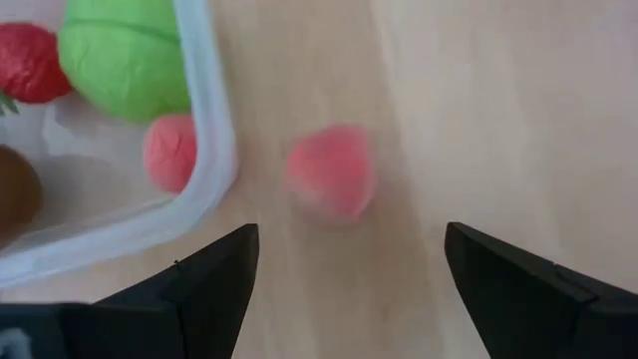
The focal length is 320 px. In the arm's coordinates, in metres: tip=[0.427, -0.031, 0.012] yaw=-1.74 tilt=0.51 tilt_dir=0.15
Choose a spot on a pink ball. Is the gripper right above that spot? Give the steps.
Pink ball: at (169, 140)
Where the gripper would land: (355, 234)
Error right in the image ≈ -0.064 m
Error up in the image ≈ 0.034 m
Image right, in the arm's axes = (cos(yaw), sin(yaw)) = (cos(-1.74), sin(-1.74)) = (-0.168, -0.986)
Image up, in the arm's axes = (-sin(yaw), cos(yaw)) = (0.986, -0.168)
Move = error right · image right + error up · image up = -0.064 · (-0.168, -0.986) + 0.034 · (0.986, -0.168) = (0.044, 0.057) m
New position = tip + move = (0.427, -0.031) + (0.044, 0.057) = (0.471, 0.026) m
Distance to move = √(0.044² + 0.057²) = 0.072 m
Lined up (within 0.02 m)? 0.072 ≥ 0.02, so no
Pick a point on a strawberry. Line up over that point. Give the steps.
Strawberry: at (34, 83)
Where the gripper would land: (355, 234)
Error right in the image ≈ -0.124 m
Error up in the image ≈ 0.059 m
Image right, in the arm's axes = (cos(yaw), sin(yaw)) = (cos(-1.74), sin(-1.74)) = (-0.168, -0.986)
Image up, in the arm's axes = (-sin(yaw), cos(yaw)) = (0.986, -0.168)
Move = error right · image right + error up · image up = -0.124 · (-0.168, -0.986) + 0.059 · (0.986, -0.168) = (0.079, 0.112) m
New position = tip + move = (0.427, -0.031) + (0.079, 0.112) = (0.506, 0.081) m
Distance to move = √(0.079² + 0.112²) = 0.137 m
Lined up to begin with (within 0.02 m)? 0.137 ≥ 0.02, so no
